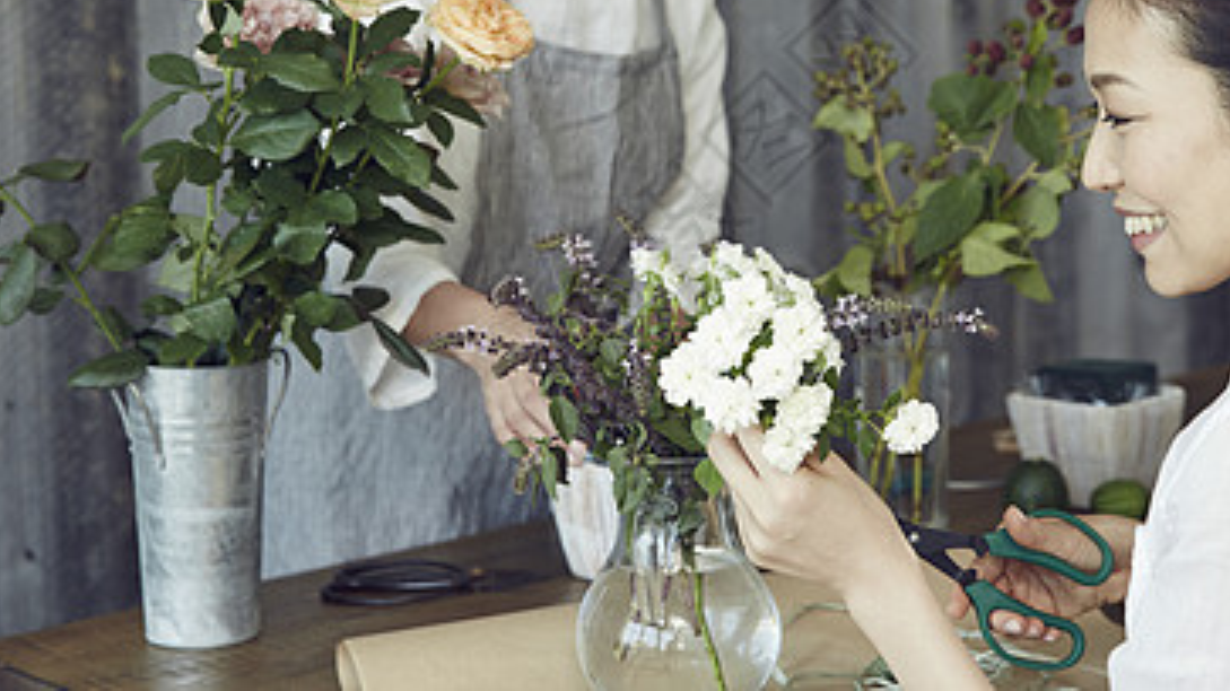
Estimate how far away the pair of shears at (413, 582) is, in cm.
162.6
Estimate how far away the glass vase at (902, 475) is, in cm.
178.9
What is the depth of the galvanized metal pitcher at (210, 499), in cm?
146.9
